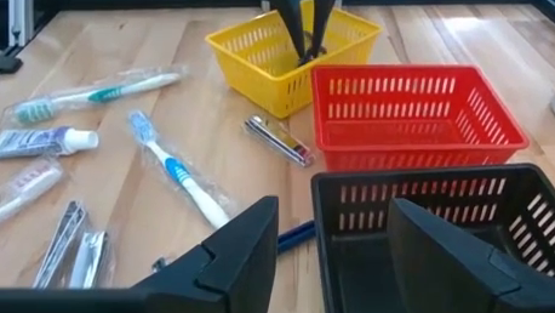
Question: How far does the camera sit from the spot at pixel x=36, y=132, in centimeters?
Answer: 36.6

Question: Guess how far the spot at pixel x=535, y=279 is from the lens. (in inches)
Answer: 2.4

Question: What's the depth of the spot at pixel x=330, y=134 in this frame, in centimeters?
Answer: 36.5

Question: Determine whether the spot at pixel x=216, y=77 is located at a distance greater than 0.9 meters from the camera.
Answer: No

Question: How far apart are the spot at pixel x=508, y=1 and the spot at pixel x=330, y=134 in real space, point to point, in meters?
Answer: 0.441

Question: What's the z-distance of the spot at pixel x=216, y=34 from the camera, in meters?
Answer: 0.401

